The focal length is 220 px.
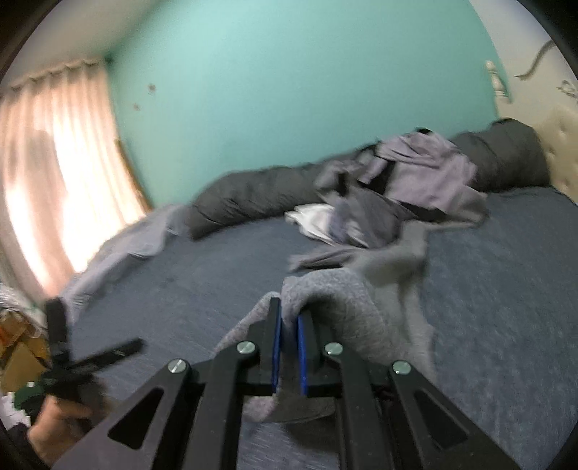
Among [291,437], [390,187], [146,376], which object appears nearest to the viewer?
[291,437]

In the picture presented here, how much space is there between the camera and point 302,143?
3.641 feet

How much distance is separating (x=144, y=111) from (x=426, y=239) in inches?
83.75

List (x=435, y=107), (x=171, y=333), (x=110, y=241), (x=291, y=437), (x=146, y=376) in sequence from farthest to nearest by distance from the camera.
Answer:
(x=110, y=241) → (x=435, y=107) → (x=171, y=333) → (x=146, y=376) → (x=291, y=437)

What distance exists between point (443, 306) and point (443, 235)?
9.97 inches

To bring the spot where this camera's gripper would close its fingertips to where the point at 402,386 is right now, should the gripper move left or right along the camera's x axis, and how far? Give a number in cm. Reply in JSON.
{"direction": "right", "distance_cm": 3.7}

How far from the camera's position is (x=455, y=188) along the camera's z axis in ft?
1.620

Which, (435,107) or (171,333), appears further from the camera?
(435,107)

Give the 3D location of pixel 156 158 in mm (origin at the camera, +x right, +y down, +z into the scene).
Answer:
(-1116, -756, 1532)

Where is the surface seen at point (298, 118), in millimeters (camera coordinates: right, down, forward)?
(58, -689, 1043)

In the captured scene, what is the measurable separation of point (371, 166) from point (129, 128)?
2127 mm

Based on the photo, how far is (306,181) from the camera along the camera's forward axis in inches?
34.59

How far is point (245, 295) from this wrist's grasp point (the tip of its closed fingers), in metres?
0.429

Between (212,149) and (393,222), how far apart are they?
126.3 centimetres

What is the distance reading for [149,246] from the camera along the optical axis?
112.6 centimetres

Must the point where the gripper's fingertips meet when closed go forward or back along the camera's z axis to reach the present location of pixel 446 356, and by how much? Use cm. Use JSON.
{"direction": "forward", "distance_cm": 10.5}

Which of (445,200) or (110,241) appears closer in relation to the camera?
(445,200)

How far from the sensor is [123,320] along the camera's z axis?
577 millimetres

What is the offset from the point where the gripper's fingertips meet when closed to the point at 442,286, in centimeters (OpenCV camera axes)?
(29.8, 4.0, 22.1)

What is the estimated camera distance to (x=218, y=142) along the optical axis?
127.5 cm

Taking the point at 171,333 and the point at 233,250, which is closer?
the point at 171,333

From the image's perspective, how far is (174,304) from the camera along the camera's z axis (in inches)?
23.37

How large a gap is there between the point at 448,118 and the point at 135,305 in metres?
1.607

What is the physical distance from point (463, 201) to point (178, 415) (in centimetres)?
68.6

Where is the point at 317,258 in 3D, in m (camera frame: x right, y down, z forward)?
(0.075, 0.029, 0.569)

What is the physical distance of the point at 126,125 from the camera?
4.837 feet

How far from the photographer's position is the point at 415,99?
77.0 cm
